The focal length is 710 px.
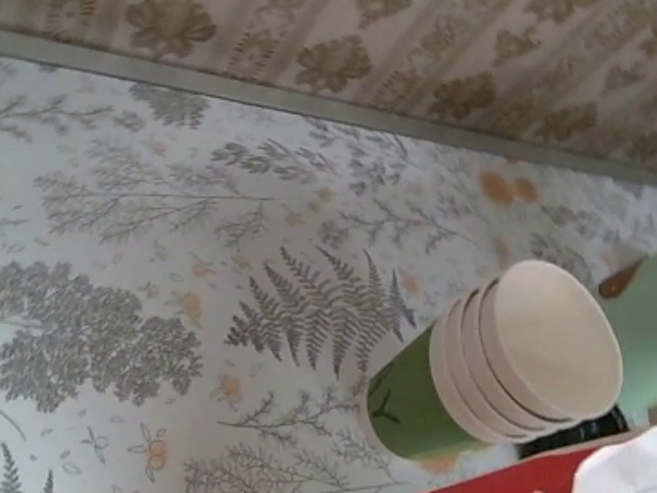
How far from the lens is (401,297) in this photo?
54.5cm

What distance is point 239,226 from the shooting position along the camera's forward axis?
0.50m

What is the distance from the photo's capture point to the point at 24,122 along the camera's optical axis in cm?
45.6

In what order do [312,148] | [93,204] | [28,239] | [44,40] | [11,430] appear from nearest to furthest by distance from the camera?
[11,430]
[28,239]
[93,204]
[44,40]
[312,148]

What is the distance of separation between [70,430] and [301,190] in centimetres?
24.9

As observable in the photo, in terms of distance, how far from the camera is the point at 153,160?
0.49m

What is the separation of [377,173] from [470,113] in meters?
0.15

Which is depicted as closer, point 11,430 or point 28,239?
point 11,430

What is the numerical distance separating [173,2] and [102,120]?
0.10 metres

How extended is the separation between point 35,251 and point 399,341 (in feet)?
0.85

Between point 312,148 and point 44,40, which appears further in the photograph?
point 312,148

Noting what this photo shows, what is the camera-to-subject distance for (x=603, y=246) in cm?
70.7

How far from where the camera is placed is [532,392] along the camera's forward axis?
34.6 centimetres

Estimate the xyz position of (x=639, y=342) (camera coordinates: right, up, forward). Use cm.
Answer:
(22.3, -6.9, 51.0)

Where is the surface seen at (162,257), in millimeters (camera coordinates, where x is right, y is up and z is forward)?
(-108, -7, 459)

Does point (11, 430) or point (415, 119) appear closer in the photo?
point (11, 430)

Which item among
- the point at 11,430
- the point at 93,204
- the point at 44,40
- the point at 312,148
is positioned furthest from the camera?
the point at 312,148

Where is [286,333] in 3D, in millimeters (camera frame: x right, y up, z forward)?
(-28, -59, 479)

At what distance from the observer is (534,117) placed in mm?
721

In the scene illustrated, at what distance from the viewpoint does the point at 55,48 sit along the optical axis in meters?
0.51

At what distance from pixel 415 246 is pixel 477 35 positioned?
18.6cm

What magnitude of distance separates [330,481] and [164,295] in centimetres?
15.7

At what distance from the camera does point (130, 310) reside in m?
0.43
